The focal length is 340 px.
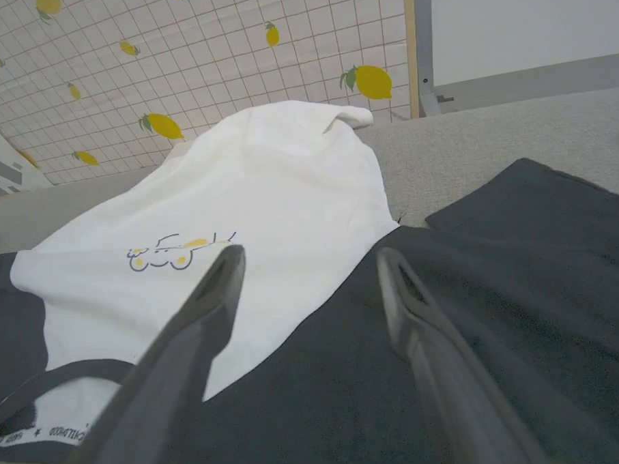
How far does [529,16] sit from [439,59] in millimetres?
222

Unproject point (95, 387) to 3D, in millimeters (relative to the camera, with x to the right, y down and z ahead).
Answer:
(-135, 99, 206)

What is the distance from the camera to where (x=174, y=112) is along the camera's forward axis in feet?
3.005

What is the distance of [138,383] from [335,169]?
25.4 centimetres

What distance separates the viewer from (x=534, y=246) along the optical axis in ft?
0.623

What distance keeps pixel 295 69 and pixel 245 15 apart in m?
0.159

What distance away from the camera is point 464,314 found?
0.176 m

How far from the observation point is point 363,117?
37.2cm

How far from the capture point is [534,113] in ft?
1.004

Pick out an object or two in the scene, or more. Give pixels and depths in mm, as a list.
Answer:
- lemon-patterned tiled wall (203, 49): 780 mm

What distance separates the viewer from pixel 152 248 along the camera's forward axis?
278 millimetres

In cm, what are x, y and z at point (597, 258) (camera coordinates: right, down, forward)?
(15.1, 1.4, 17.6)

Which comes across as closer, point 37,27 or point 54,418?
point 54,418

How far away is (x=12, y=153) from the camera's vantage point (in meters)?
1.086

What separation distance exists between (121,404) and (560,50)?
1.173 meters

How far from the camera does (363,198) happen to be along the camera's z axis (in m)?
0.262

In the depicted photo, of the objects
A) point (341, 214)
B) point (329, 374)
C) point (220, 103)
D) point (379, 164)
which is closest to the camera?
point (329, 374)
